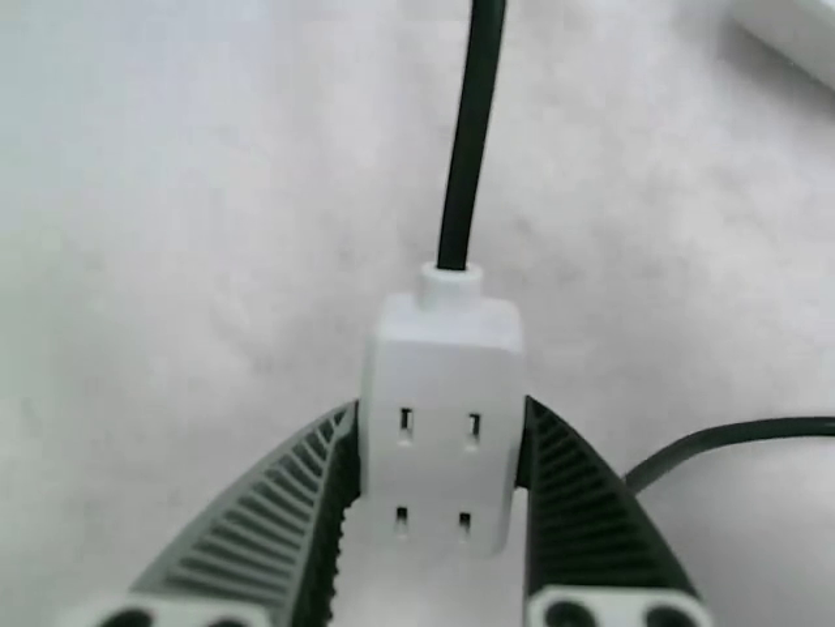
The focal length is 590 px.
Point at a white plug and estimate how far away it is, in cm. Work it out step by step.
Location: (441, 404)
Edges: (432, 550), (451, 272)
Size in the image = sqrt((451 - 432)^2 + (550 - 272)^2) = 279 px
Actual size ≈ 5.3 cm
Depth = focal length * actual size / size in the image = 590 * 5.3 / 279 = 11.2 cm
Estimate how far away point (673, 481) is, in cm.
16.4
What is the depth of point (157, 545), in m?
0.181
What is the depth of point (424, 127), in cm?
16.7
